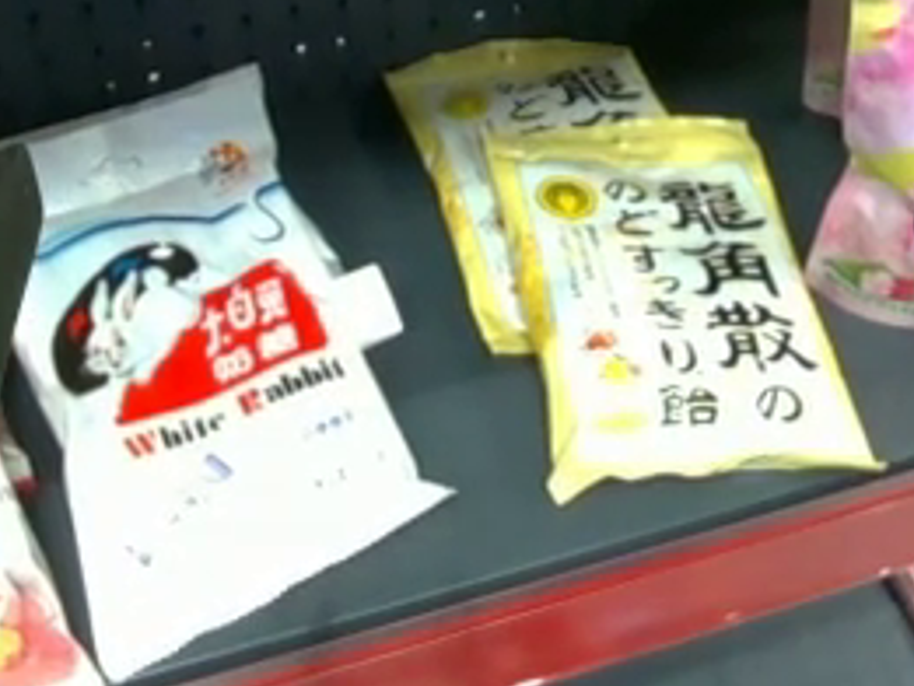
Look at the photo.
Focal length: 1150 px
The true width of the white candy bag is 0.116 meters.
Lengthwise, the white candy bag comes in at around 0.209 meters.
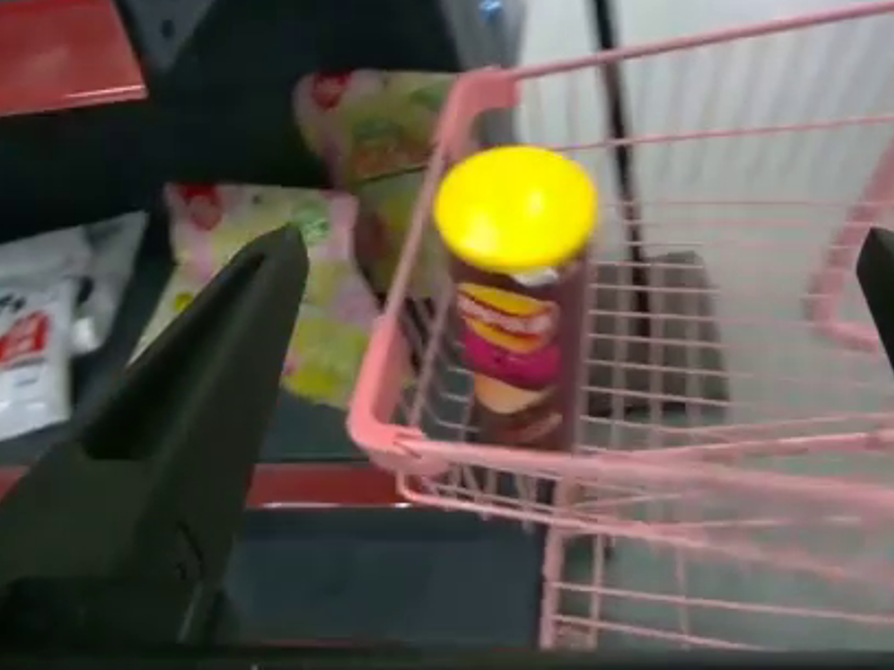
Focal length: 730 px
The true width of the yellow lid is 0.066 meters.
